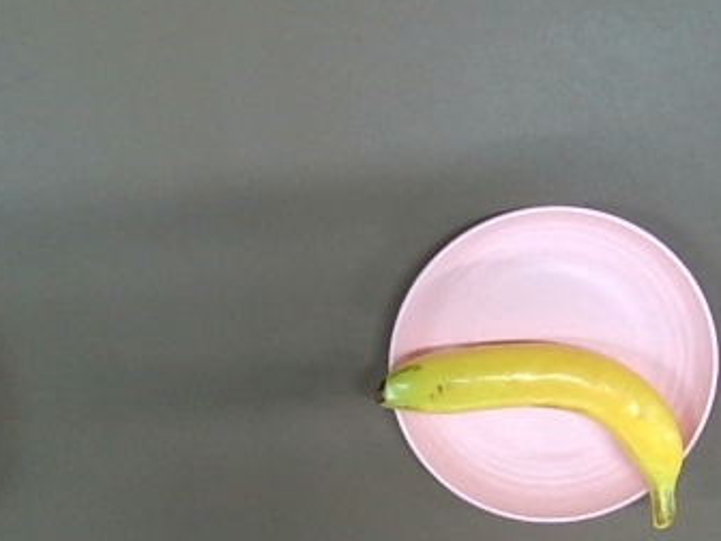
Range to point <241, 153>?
51.7 cm
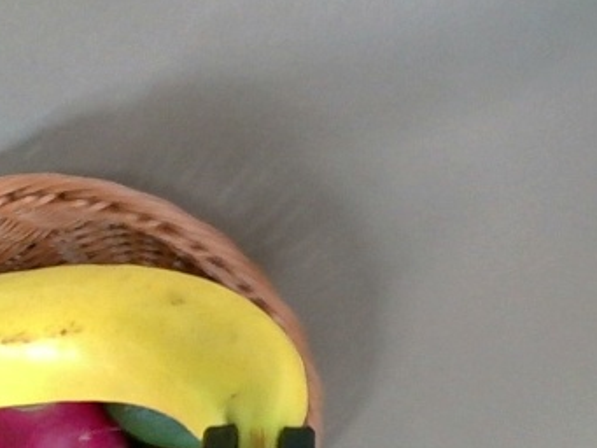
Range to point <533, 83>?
34.1 cm
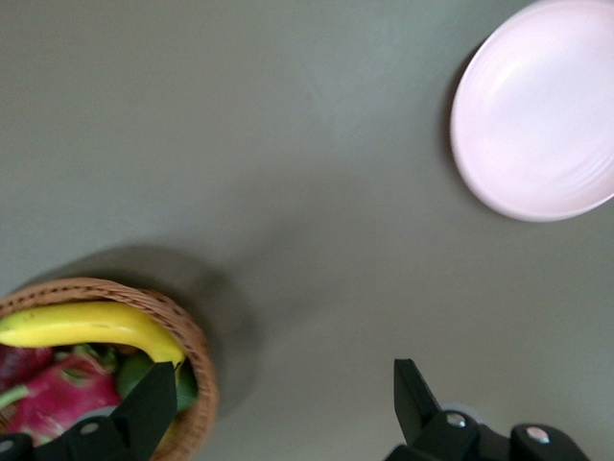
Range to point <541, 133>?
36.3 cm
